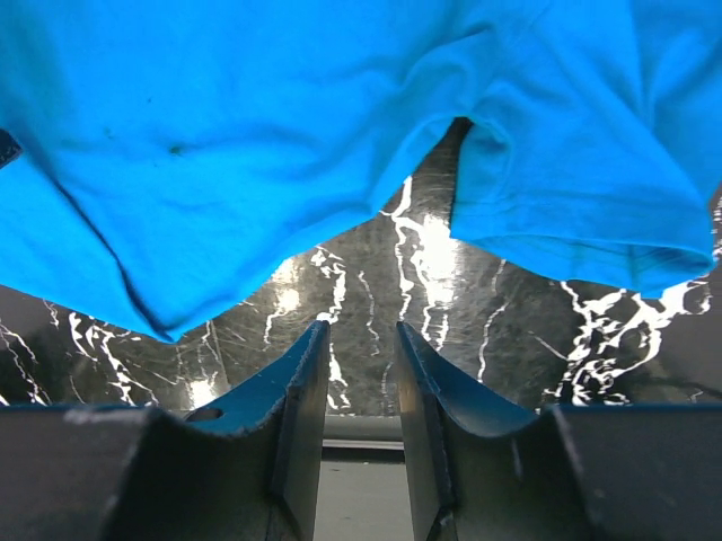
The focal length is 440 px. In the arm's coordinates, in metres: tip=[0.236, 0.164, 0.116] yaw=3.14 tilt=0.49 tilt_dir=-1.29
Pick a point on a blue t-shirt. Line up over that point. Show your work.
Blue t-shirt: pixel (201, 140)
Spot straight below the gripper: (390, 234)
Gap right in the picture ≈ -0.100 m
Gap up in the picture ≈ 0.052 m
Picture right, in the arm's axes = (cos(yaw), sin(yaw)) = (cos(3.14), sin(3.14)) = (-1.000, 0.002)
Picture up, in the arm's axes = (-sin(yaw), cos(yaw)) = (-0.002, -1.000)
Move = gap right · picture right + gap up · picture up = -0.100 · (-1.000, 0.002) + 0.052 · (-0.002, -1.000) = (0.100, -0.052) m
Target = tip + move = (0.236, 0.164) + (0.100, -0.052) = (0.336, 0.112) m
Distance to move = √(0.100² + (-0.052)²) = 0.113 m
Lined up already (within 0.02 m)? 0.113 ≥ 0.02, so no
